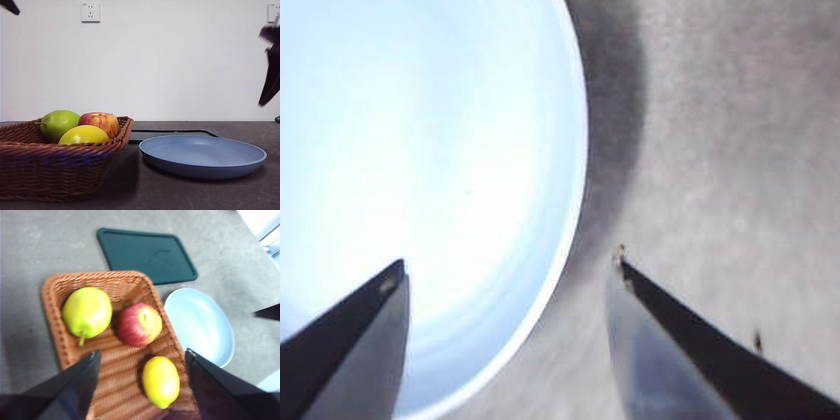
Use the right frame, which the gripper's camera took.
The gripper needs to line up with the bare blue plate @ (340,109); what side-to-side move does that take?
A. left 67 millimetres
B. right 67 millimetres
A
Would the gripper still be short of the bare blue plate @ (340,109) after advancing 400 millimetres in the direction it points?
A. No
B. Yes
A
